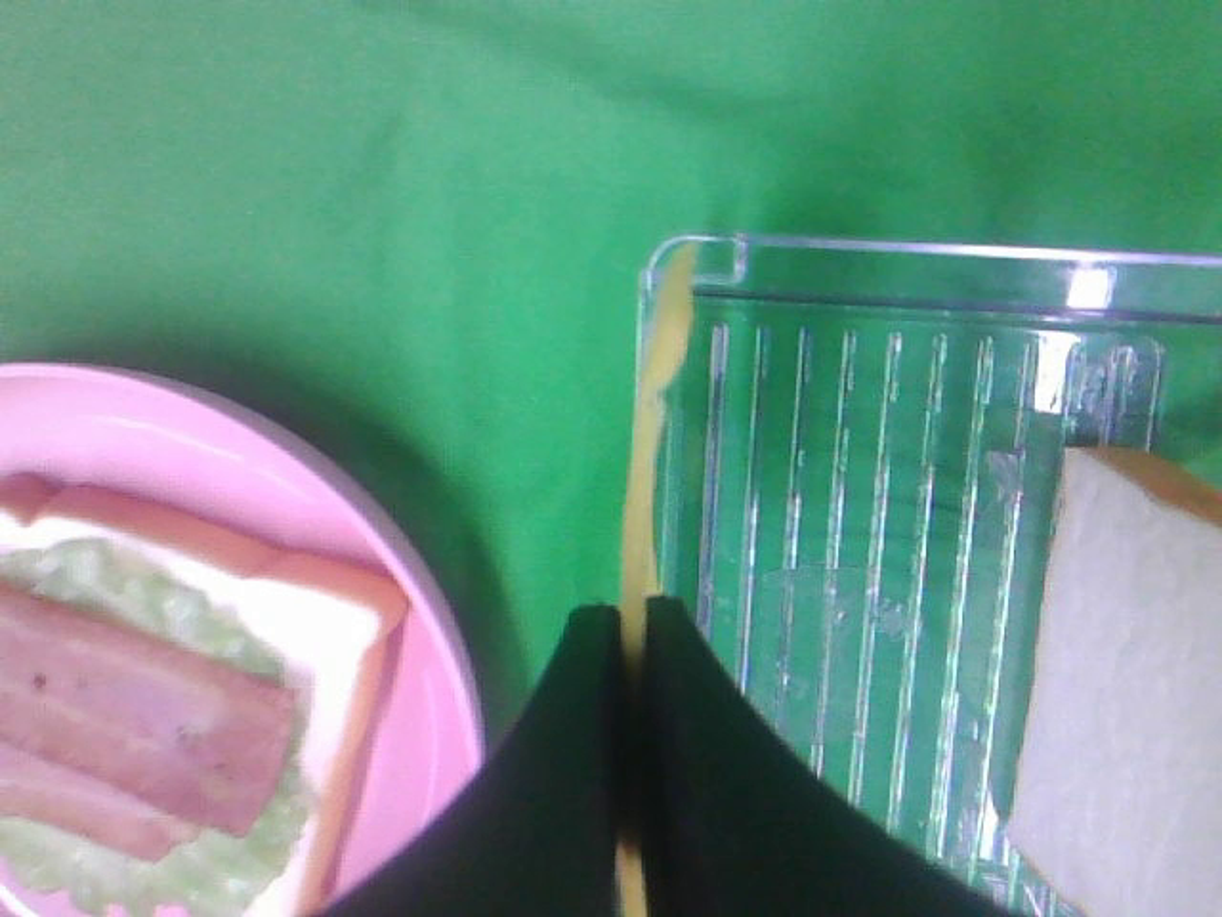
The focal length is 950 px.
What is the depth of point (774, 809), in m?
0.073
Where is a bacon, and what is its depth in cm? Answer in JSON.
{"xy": [188, 734], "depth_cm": 25.5}
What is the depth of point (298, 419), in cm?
26.8
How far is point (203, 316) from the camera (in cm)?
26.6
